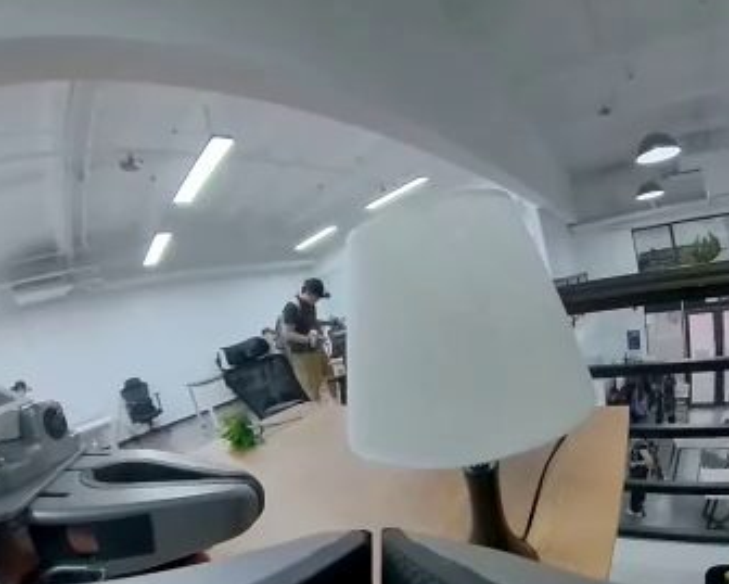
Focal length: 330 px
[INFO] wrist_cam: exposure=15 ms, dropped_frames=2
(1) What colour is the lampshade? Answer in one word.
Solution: White
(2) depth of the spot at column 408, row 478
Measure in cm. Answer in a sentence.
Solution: In camera coordinates, the spot at column 408, row 478 has a depth of 54.9 centimetres.
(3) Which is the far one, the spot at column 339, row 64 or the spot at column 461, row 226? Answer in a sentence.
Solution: Of the spot at column 339, row 64 and the spot at column 461, row 226, the one sitting further away is the spot at column 339, row 64.
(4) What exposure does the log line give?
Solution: 15 ms
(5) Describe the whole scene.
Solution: A wooden table with a large lamp and a small green plant stands in a bright, open office with white walls and a high ceiling. Behind it are dark office chairs and a person in a cap standing and looking down. To the right, past dark horizontal rails, there is a lower area with glass doors.
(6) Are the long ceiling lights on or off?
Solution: They are on.
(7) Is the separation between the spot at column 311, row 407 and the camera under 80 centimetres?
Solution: no
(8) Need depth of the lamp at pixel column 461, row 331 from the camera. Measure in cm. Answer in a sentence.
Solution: The lamp at pixel column 461, row 331 sits 20.0 centimetres from the camera.
